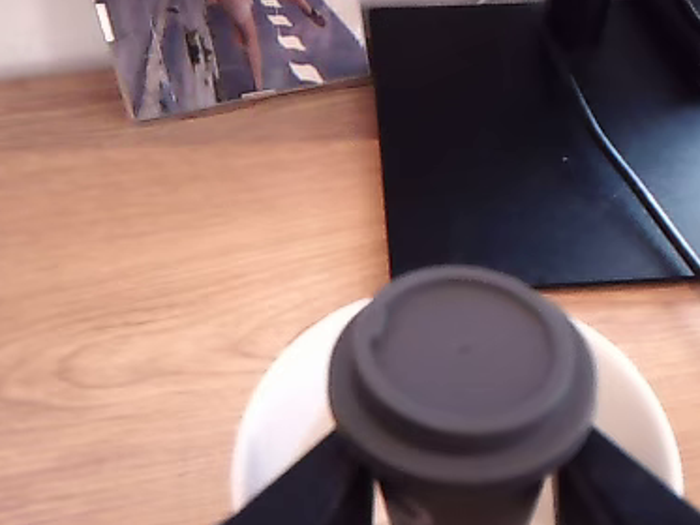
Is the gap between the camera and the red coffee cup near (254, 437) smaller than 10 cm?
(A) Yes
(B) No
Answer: (B)
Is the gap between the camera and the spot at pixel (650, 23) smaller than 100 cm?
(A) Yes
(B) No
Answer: (A)
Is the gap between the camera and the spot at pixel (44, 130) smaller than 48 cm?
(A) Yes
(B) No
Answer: (A)
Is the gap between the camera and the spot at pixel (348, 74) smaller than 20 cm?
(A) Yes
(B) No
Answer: (B)
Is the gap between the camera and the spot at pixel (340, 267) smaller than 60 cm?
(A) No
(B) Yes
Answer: (B)
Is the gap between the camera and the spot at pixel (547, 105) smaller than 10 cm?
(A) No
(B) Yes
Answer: (A)
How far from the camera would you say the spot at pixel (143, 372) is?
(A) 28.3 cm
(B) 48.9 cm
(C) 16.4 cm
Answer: (A)
